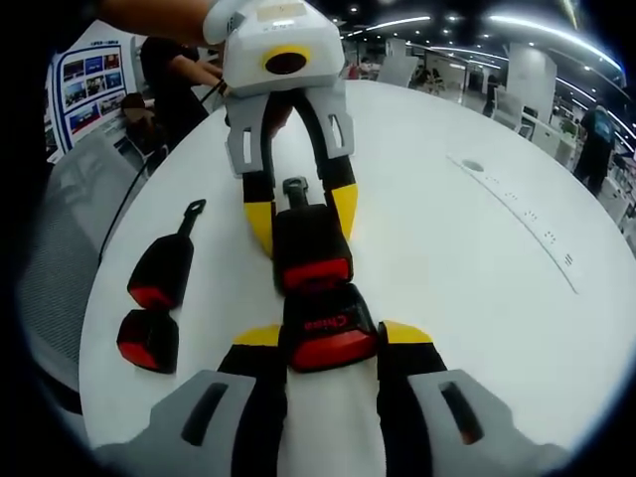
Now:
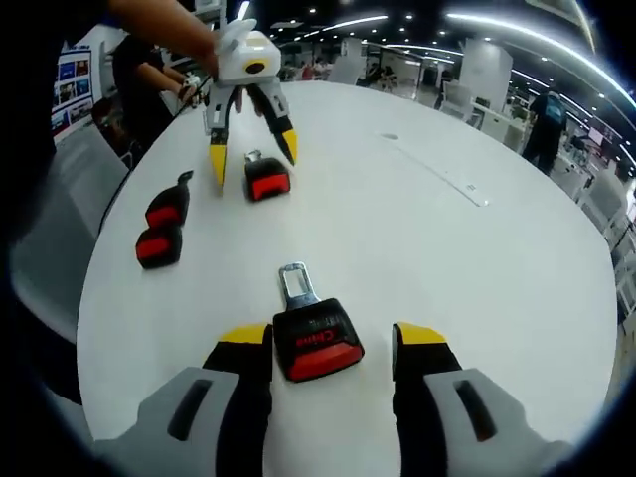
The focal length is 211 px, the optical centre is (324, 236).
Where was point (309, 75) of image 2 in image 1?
[355, 74]
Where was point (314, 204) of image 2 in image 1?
[399, 307]
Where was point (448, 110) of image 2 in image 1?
[500, 119]
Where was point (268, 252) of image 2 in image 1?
[320, 407]
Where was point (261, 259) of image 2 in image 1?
[308, 417]
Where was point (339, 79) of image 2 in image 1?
[388, 79]
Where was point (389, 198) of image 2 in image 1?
[499, 291]
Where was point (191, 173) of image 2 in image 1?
[203, 203]
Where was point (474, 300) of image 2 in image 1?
out of view
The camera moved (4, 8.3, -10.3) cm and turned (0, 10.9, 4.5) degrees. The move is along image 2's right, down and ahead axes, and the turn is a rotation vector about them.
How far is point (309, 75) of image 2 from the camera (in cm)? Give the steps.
In image 1: (355, 74)
Lens distortion: too large to triangulate
Depth by eye: about 420.6 cm
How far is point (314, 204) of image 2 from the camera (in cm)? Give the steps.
In image 1: (399, 307)
Lens distortion: too large to triangulate
Depth by eye: about 24.3 cm
